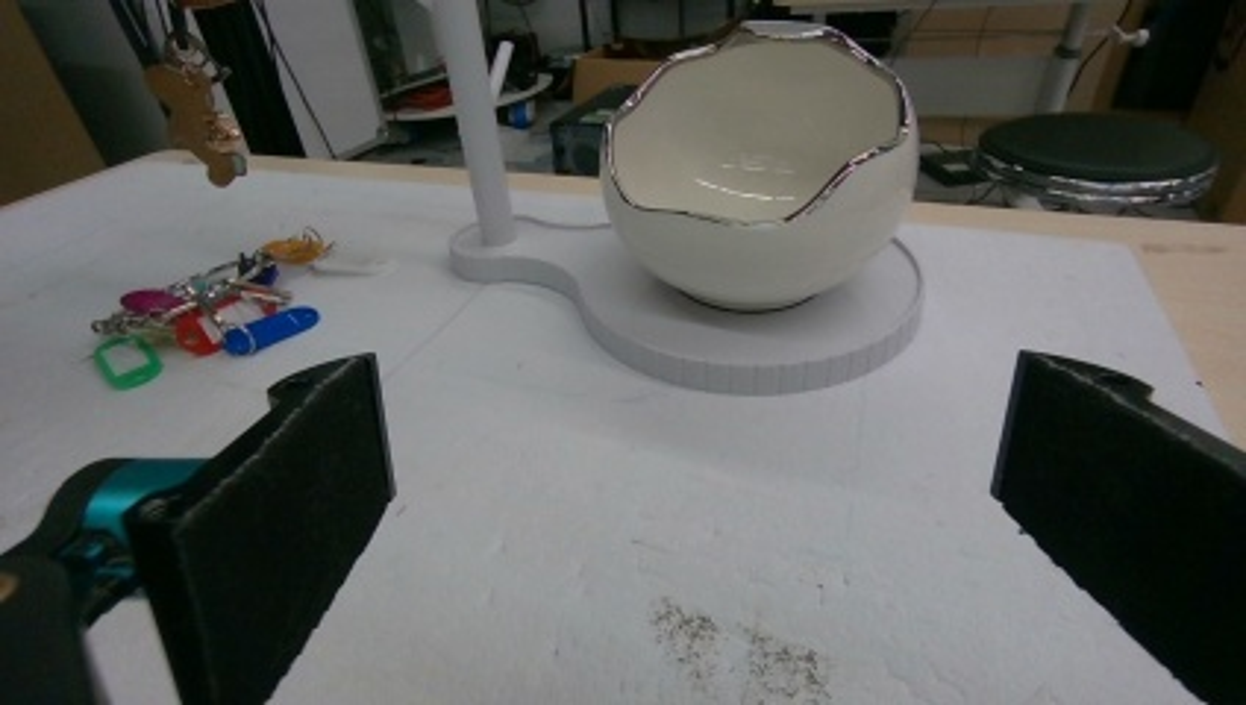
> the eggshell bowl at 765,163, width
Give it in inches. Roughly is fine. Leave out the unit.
5
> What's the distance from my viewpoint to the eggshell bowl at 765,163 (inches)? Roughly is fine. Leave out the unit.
12
